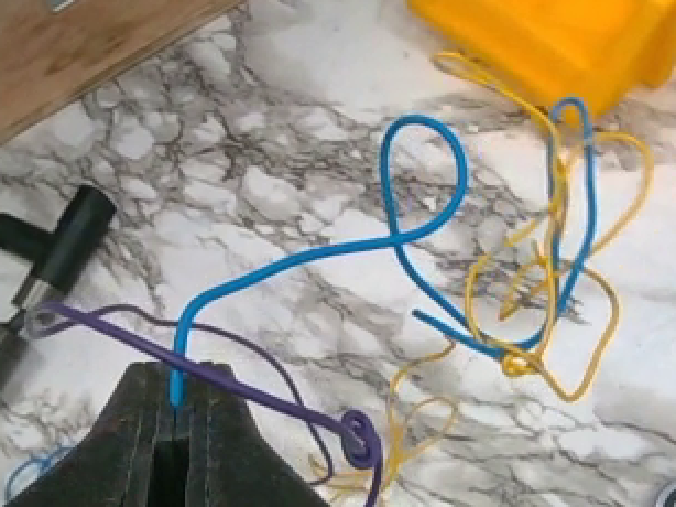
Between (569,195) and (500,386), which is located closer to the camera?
(500,386)

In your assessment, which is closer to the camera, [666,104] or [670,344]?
[670,344]

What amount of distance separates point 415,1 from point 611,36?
0.101m

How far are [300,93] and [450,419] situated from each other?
0.198 m

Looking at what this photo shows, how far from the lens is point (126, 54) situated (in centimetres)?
50.2

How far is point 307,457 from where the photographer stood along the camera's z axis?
396 mm

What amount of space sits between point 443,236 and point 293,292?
0.078m

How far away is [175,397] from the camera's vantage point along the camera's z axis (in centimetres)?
12.0

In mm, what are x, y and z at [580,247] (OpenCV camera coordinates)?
(111, -2, 421)

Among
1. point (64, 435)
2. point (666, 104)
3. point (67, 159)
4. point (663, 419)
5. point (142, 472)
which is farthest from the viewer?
point (67, 159)

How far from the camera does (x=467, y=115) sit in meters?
0.460

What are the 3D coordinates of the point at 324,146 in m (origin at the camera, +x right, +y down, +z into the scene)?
(-0.008, -0.057, 0.466)

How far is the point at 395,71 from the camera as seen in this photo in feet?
1.572

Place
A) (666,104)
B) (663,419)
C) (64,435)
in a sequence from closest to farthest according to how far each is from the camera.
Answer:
(663,419), (64,435), (666,104)

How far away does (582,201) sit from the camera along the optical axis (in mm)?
430

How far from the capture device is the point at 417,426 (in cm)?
39.5

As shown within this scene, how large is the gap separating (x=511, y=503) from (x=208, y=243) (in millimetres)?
195

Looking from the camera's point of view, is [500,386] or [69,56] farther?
[69,56]

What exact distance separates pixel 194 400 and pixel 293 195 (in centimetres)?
34.2

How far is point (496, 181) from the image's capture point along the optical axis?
0.442m

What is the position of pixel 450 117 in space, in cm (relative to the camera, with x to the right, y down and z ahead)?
(5.7, -7.0, 46.2)

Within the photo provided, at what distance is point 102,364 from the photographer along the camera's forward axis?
1.414 ft

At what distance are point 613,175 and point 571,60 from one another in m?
0.060
